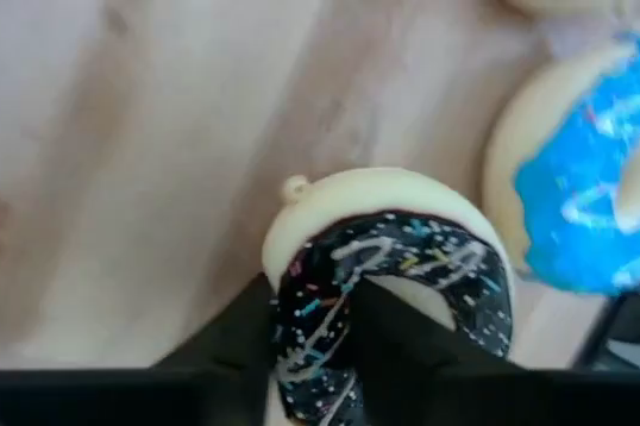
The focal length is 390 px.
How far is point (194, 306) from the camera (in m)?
0.116
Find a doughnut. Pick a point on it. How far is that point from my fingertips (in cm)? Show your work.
Where the fingertips would meet: pixel (306, 285), depth ≈ 11.0 cm
Doughnut: pixel (565, 192), depth ≈ 11.4 cm
Ahead = object depth − fingertip depth = 11.4 − 11.0 = 0.4 cm
Right of the fingertips ≈ 7.8 cm
Down from the fingertips ≈ -2.7 cm
Straight-line distance = √(ahead² + right² + down²) = √(0.4² + 7.8² + (-2.7)²) = 8.3 cm
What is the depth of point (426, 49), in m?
0.120
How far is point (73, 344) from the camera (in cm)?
10.7
